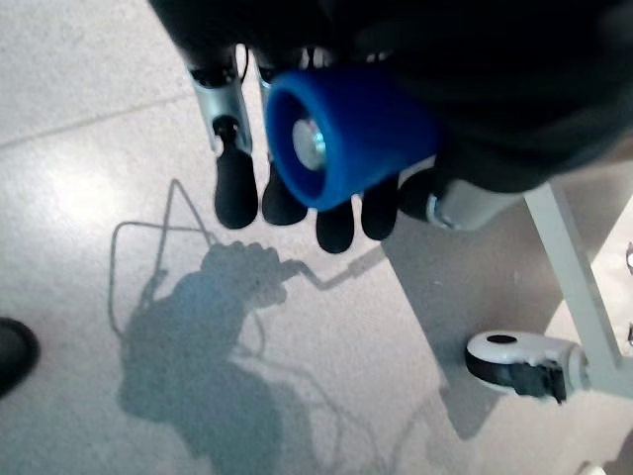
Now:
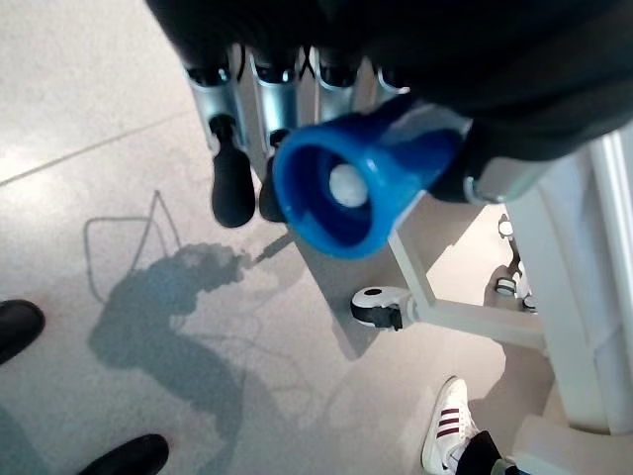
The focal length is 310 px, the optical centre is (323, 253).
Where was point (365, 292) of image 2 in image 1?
[488, 338]
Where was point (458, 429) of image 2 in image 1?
out of view
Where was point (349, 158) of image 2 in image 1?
on the gripper
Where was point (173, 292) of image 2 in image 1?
[229, 320]
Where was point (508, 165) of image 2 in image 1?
on the gripper
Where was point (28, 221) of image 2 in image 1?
[39, 201]
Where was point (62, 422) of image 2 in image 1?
out of view
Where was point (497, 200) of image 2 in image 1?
on the gripper
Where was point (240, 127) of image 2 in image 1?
on the gripper
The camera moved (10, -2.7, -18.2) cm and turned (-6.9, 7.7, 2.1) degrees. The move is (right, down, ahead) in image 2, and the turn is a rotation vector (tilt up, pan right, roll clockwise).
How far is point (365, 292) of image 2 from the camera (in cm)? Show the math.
Match in image 1: (488, 338)
Lens distortion: small
Without the rotation = (488, 338) rotated by (6.9, -7.7, -2.1) degrees = (437, 290)
Shift in x = 437 - 365 = 72 px
Pixels from centre = 437 - 323 = 114 px
Depth = (focal length × move right - pixels from centre × move ahead) / shift = (310 × 10 - 114 × (-18.2)) / 72 = (3100 - (-2074.8)) / 72 = 5174.8 / 72 = 71.9 cm
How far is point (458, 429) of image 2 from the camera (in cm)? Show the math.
Match in image 1: out of view, so can't triangulate
Depth ≈ 81.4 cm
